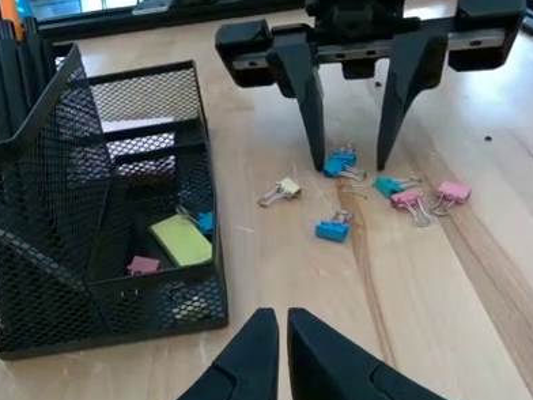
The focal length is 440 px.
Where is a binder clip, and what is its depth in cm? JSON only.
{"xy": [288, 191], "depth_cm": 25.9}
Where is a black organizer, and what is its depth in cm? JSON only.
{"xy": [29, 248], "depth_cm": 16.6}
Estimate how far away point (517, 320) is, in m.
0.175
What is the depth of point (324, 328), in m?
0.091
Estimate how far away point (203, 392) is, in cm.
6.5
